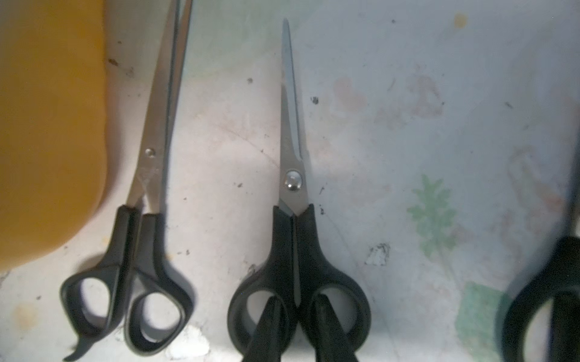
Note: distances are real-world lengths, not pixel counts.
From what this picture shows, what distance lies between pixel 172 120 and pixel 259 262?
7.4 cm

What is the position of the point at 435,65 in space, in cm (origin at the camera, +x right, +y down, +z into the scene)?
(6.6, -5.1, 9.3)

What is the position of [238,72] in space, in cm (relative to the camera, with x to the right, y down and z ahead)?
(-2.4, -4.8, 9.3)

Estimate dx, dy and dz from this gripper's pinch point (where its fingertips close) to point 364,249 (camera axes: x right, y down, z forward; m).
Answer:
(0.034, -0.022, 0.000)

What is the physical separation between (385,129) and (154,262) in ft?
0.397

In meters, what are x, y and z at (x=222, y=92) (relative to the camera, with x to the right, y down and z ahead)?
(-0.032, -0.040, 0.094)

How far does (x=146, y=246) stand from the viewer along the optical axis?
9.2 centimetres

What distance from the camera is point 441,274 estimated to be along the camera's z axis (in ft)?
0.314

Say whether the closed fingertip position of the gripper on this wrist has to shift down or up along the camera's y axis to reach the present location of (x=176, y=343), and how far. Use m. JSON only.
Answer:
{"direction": "down", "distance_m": 0.021}

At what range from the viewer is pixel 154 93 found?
93 millimetres

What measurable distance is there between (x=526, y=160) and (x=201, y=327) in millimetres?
169

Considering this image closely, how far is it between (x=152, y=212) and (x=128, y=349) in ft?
0.212

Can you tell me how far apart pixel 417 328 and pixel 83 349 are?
0.160 m

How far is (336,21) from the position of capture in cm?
9.2

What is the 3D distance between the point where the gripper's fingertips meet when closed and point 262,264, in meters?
0.021

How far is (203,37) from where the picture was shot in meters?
0.093

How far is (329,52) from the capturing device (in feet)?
0.305

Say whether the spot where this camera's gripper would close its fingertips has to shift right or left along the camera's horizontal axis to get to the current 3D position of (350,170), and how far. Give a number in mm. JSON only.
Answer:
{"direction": "right", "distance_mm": 27}

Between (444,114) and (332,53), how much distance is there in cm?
5.8

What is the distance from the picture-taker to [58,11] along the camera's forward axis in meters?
0.071

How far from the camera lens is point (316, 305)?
0.080 meters

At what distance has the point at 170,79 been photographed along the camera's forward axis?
0.305 ft
